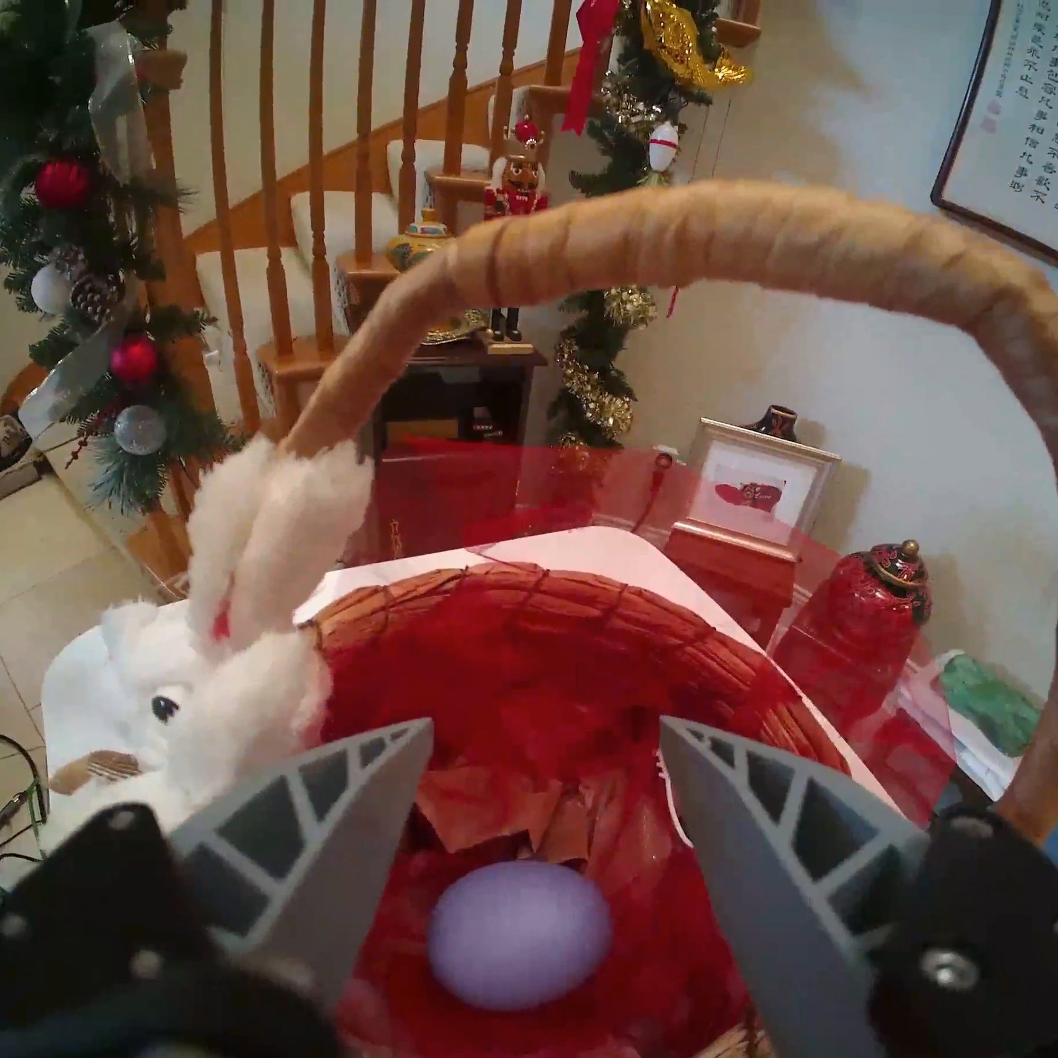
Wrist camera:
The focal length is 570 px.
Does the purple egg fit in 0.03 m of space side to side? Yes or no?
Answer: No
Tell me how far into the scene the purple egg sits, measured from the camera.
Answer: ~0.143 m
